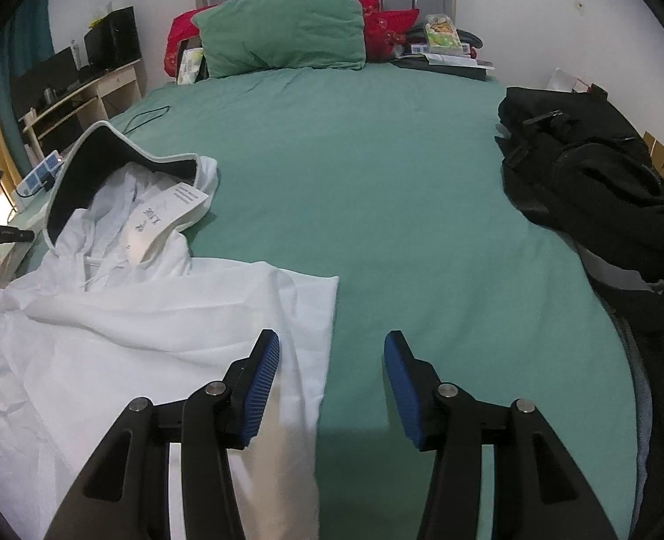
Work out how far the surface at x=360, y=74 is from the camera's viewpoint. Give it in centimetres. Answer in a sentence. The surface at x=360, y=74 sits about 60.6 cm away.
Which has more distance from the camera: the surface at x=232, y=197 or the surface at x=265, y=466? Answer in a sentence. I think the surface at x=232, y=197.
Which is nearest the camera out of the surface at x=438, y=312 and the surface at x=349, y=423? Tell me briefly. The surface at x=349, y=423, by the look of it.
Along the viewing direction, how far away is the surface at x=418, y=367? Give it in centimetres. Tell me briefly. 8.6 cm or so.
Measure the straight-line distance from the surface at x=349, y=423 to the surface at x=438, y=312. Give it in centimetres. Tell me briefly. 8.5 cm
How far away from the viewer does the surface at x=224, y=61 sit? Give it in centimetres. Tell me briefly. Around 73.1 cm.
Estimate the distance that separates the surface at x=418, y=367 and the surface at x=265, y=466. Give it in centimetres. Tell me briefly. Close to 7.9 cm.
